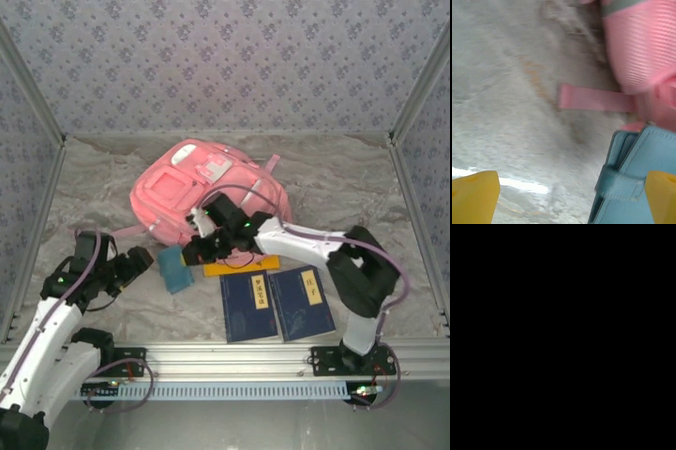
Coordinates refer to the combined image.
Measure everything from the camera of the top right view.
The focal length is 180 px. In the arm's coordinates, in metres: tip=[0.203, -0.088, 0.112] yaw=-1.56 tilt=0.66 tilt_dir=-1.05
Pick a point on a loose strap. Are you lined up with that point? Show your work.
Loose strap: pixel (595, 99)
Spot straight below the gripper: (512, 136)
Gap right in the picture ~ 0.102 m
Gap up in the picture ~ 0.032 m
Picture right, in the arm's axes = (cos(yaw), sin(yaw)) = (cos(-1.56), sin(-1.56)) = (0.011, -1.000)
Picture up, in the arm's axes = (-sin(yaw), cos(yaw)) = (1.000, 0.011)
Move = gap right * picture right + gap up * picture up = 0.102 * (0.011, -1.000) + 0.032 * (1.000, 0.011) = (0.033, -0.102) m
Target = tip + move = (0.203, -0.088) + (0.033, -0.102) = (0.236, -0.190) m
Length of the move = sqrt(0.033**2 + (-0.102)**2) = 0.107 m
Lined up (within 0.02 m)? 0.107 >= 0.02, so no
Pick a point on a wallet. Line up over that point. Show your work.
Wallet: pixel (651, 163)
Spot straight below the gripper: (512, 136)
Gap right in the picture ~ 0.068 m
Gap up in the picture ~ -0.007 m
Picture right, in the arm's axes = (cos(yaw), sin(yaw)) = (cos(-1.56), sin(-1.56)) = (0.011, -1.000)
Picture up, in the arm's axes = (-sin(yaw), cos(yaw)) = (1.000, 0.011)
Move = gap right * picture right + gap up * picture up = 0.068 * (0.011, -1.000) + (-0.007) * (1.000, 0.011) = (-0.006, -0.068) m
Target = tip + move = (0.203, -0.088) + (-0.006, -0.068) = (0.197, -0.156) m
Length of the move = sqrt((-0.006)**2 + (-0.068)**2) = 0.068 m
Lined up before the move (within 0.02 m)? 0.068 >= 0.02, so no
